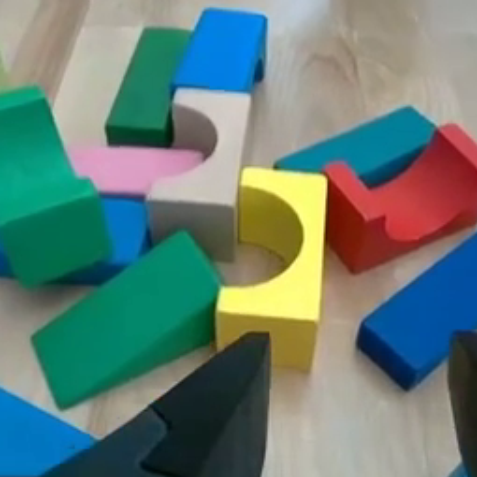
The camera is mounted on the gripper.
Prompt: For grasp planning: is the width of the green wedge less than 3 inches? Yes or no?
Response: yes

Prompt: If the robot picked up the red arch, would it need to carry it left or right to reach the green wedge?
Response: left

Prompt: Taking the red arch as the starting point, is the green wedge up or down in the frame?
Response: down

